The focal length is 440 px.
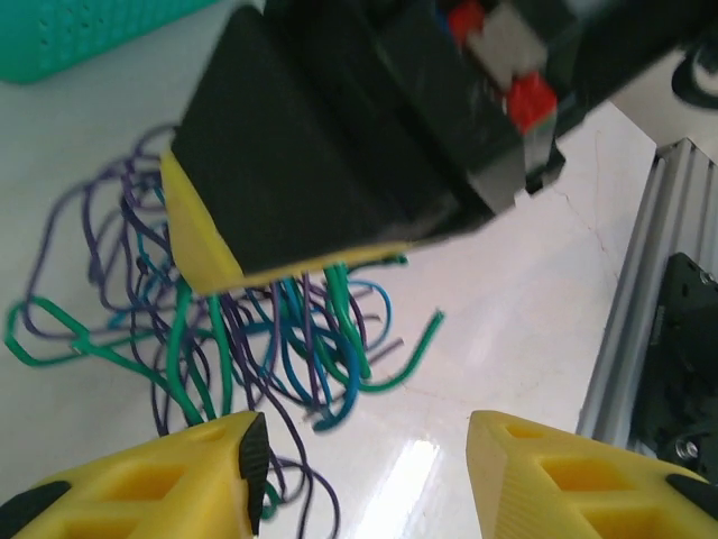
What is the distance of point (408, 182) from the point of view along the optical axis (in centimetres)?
8.3

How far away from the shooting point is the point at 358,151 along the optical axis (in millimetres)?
85

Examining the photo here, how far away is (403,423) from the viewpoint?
0.23 meters

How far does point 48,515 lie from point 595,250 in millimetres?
390

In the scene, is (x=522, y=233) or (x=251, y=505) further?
(x=522, y=233)

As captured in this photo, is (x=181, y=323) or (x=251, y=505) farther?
(x=181, y=323)

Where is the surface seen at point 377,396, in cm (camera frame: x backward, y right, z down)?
(-23.6, 1.0, 6.8)

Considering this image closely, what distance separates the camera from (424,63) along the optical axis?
0.06m

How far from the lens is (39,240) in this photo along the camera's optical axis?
0.20m

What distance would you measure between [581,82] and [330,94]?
1.86 inches

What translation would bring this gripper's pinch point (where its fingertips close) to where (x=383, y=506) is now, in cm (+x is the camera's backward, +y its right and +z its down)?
(-12.0, 1.0, 8.1)

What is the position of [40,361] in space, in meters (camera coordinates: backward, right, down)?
(-0.182, -0.133, 0.038)

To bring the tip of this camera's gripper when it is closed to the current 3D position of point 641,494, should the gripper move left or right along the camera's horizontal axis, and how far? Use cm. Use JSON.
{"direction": "right", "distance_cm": 3.7}

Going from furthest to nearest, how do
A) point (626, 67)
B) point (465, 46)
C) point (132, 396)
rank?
1. point (132, 396)
2. point (626, 67)
3. point (465, 46)

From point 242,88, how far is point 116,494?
7.4 cm

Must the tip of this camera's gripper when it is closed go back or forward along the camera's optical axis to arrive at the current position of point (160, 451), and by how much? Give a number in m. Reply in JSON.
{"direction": "back", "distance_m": 0.021}

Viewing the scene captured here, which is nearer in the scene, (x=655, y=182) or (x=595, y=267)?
(x=595, y=267)

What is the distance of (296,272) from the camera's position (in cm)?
9.6

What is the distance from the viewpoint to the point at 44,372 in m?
0.18

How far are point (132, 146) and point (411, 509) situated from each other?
239 mm

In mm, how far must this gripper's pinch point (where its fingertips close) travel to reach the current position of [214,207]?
58

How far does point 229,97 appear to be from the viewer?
0.09m

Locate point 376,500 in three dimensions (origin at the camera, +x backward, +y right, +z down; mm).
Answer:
(-214, 8, 113)

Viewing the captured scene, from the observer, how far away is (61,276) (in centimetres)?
19.8

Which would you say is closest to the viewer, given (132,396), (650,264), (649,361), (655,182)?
(132,396)

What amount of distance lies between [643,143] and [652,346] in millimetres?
255
